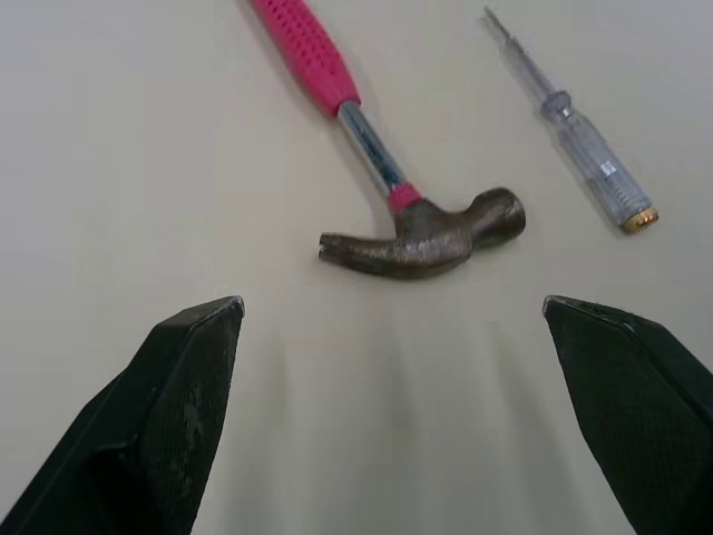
So how far is the spot at (323, 396) from the spot at (306, 236)? Measure in metres. Answer in JSON. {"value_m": 0.058}
what depth is the spot at (384, 401) at
Measure in metres. Answer in JSON. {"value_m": 0.143}
How far does the camera sit from the spot at (306, 236)? Measure in metres. Answer in JSON. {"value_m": 0.164}
